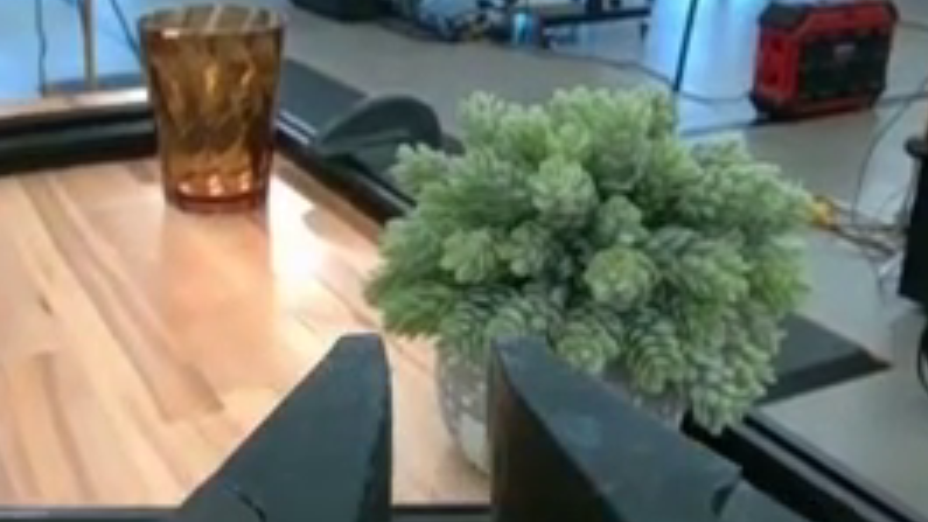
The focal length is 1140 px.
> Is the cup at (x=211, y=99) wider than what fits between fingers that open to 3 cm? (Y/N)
Y
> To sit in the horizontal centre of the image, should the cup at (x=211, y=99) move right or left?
right
